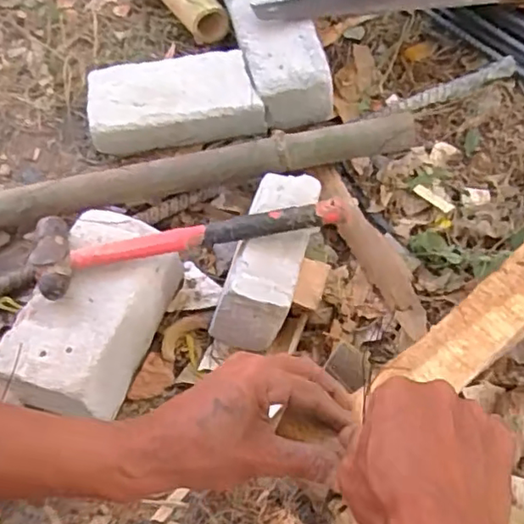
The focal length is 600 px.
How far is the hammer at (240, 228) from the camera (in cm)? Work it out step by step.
Edges: (37, 282), (334, 202)
Real span parallel to the image plane ≈ 32.0 cm
Span in the image = √((334 - 37)² + (282 - 202)²) = 308 px
Depth = focal length · real span / span in the image = 600 · 32.0 / 308 = 62.3 cm
